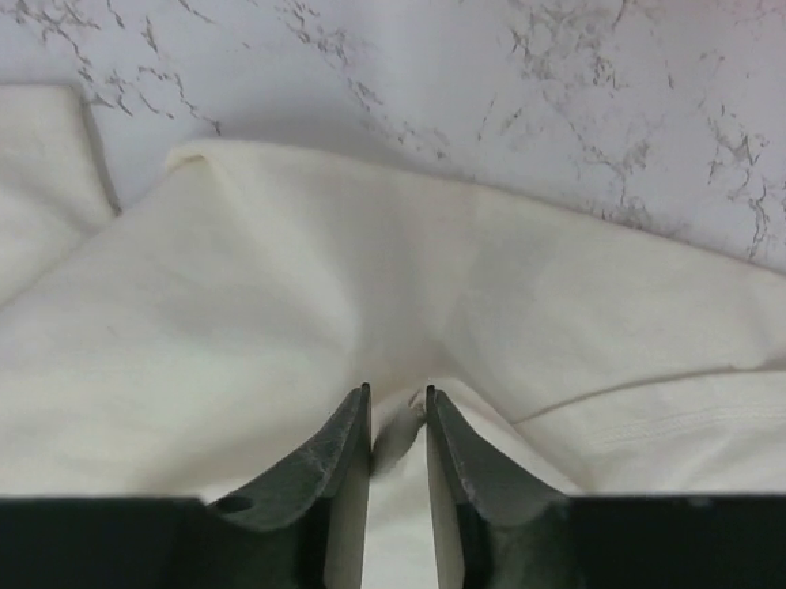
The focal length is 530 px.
Q1. Check whether the white cloth @ (166, 361) sits less than 4.8cm away from the jaw tips.
A) Yes B) No
A1. B

